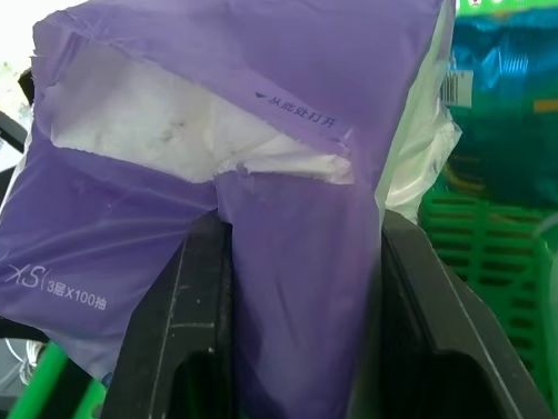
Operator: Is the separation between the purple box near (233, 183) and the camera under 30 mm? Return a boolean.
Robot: False
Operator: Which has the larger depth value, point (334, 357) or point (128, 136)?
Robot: Point (128, 136) is further away.
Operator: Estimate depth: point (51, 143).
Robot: 111 mm or so.
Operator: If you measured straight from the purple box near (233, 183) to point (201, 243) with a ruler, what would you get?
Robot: Approximately 12 mm.
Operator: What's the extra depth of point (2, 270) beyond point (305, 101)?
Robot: Point (2, 270) is farther by 32 mm.
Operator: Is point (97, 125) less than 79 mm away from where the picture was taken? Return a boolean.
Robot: False
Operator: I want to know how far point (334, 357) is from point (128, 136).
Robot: The distance is about 68 mm.
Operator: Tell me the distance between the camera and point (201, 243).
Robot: I'd estimate 74 mm.
